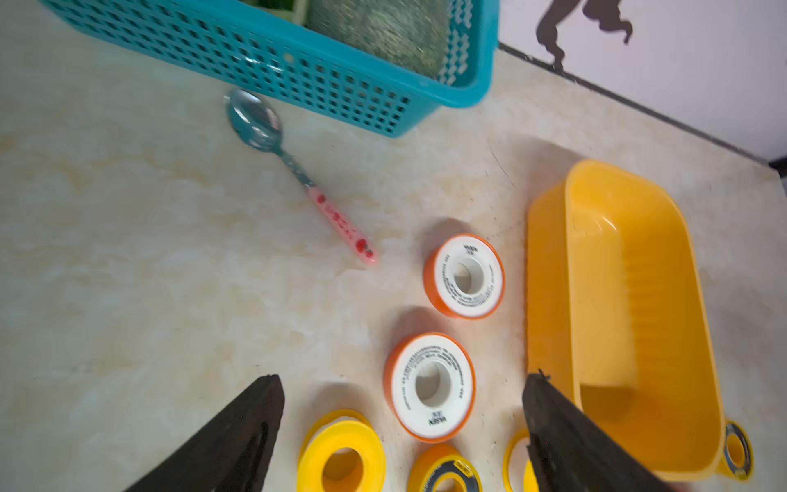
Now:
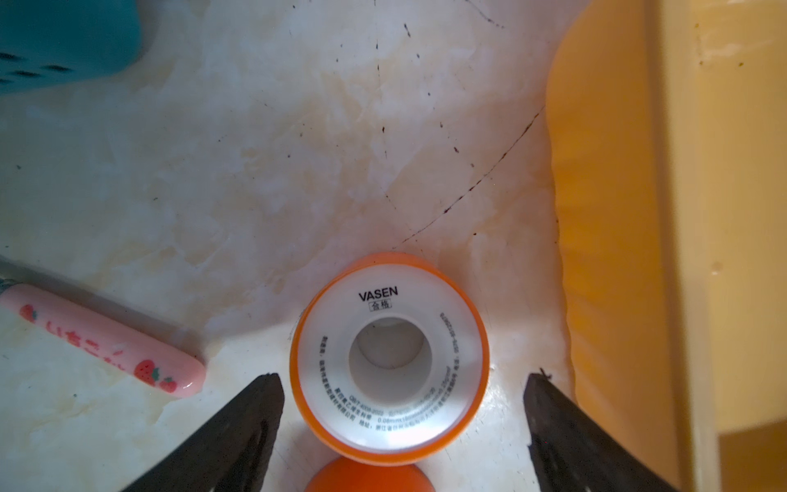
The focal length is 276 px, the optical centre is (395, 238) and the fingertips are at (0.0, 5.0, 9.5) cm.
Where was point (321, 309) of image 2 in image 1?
[449, 245]
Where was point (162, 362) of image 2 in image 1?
[368, 243]
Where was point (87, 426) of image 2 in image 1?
[303, 264]
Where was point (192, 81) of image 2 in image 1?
[410, 152]
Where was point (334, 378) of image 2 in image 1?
[447, 273]
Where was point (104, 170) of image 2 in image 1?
[365, 163]
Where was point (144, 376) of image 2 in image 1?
[359, 246]
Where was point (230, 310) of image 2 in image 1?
[393, 239]
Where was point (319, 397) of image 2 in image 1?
[440, 279]
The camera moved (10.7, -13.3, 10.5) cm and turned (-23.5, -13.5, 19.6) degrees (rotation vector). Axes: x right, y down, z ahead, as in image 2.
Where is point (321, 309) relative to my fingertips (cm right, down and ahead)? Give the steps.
In image 1: (449, 245)
Lens distortion: small
With the camera's turn undone = (449, 245) rotated by (23.5, 13.5, -19.6) degrees = (507, 88)
Shift in y = 88 − 309 = -221 px
Pixels from centre = 88 − 238 = -150 px
Depth = (focal length × move down − pixels from centre × move ahead) ÷ shift = (276 × (-13.3) − (-150) × 10.5) ÷ (-221) = (-3670.8 − (-1575)) ÷ (-221) = -2095.8 ÷ (-221) = 9.5 cm
Right of the camera = (x − centre x) × depth ÷ focal length = (321 − 395) × 9.5 ÷ 276 = -2.5 cm
Down from the camera = (y − centre y) × depth ÷ focal length = (309 − 238) × 9.5 ÷ 276 = 2.4 cm
From the fingertips = (right, down, depth) − fingertips = (-2.5, 2.4, 9.5) − (0.0, 5.0, 9.5) = (-2.5, -2.6, 0.0) cm
Would the fingertips close on that exact spot? no
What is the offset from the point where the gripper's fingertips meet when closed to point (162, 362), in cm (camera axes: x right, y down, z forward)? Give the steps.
In image 1: (368, 243)
Lens distortion: small
With the camera's turn undone = (368, 243) rotated by (23.5, 13.5, -19.6) degrees = (416, 124)
Shift in x = 416 − 162 = 254 px
Pixels from centre = 416 − 395 = 21 px
Depth = (focal length × move right − pixels from centre × move ahead) ÷ shift = (276 × 10.7 − 21 × 10.5) ÷ 254 = (2953.2 − 220.5) ÷ 254 = 2732.7 ÷ 254 = 10.8 cm
Right of the camera ≈ -9.2 cm
Down from the camera ≈ 4.5 cm
From the fingertips = (right, down, depth) − fingertips = (-9.2, 4.5, 10.8) − (0.0, 5.0, 9.5) = (-9.2, -0.5, 1.3) cm
Would the fingertips close on that exact spot? no
